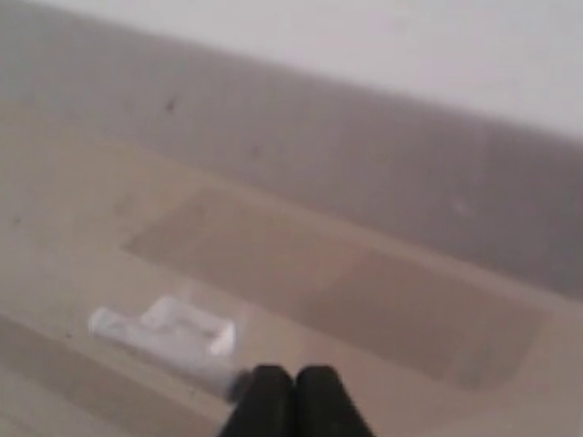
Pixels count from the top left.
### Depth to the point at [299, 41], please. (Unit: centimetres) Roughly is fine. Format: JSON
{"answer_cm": 9}

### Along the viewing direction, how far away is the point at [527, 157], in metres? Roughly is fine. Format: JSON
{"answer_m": 0.08}

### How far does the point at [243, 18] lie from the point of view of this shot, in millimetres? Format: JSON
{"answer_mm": 98}

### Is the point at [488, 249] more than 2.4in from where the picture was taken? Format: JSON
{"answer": true}

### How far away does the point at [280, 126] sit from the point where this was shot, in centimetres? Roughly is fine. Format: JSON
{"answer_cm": 9}

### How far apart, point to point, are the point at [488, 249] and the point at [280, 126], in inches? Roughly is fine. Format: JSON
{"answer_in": 1}

